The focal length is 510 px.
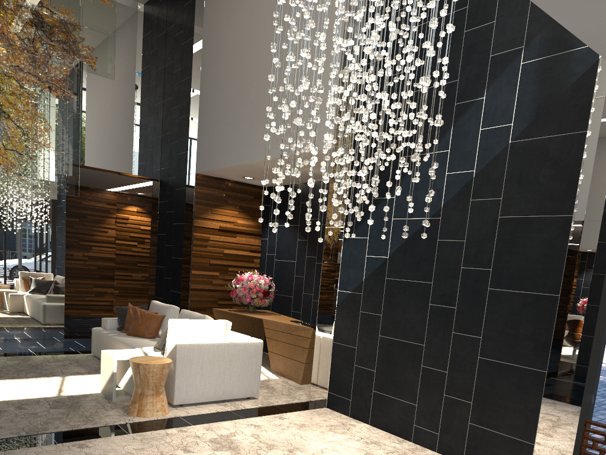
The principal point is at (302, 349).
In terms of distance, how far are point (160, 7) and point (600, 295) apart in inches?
334

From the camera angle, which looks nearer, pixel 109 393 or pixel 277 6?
pixel 109 393

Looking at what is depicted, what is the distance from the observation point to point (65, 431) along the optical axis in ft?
13.9

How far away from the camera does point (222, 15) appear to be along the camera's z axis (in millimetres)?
7134

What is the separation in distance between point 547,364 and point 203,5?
23.7 feet

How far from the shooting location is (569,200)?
141 inches

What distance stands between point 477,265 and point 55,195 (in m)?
6.75

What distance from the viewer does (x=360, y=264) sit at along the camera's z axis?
204 inches

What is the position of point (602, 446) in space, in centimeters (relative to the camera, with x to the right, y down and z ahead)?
(202, 65, 345)

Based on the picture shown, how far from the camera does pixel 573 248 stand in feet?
11.7

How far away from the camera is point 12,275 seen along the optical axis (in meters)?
7.80

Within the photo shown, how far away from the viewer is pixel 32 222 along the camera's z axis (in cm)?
785

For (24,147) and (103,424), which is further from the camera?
(24,147)

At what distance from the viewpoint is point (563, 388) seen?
3646mm

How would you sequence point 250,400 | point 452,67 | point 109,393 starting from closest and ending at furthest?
point 452,67 → point 109,393 → point 250,400

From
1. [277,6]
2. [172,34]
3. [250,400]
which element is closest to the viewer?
[250,400]

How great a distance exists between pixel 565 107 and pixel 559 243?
94 cm

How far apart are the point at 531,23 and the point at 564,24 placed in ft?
4.97

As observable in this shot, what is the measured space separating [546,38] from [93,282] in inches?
395

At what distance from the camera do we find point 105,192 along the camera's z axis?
36.7 ft

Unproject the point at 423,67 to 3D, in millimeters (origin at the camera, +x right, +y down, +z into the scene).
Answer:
(1063, -2489, 4503)

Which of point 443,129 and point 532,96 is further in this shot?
point 443,129

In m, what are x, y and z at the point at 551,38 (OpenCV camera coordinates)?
(1.77, -2.22, 3.63)
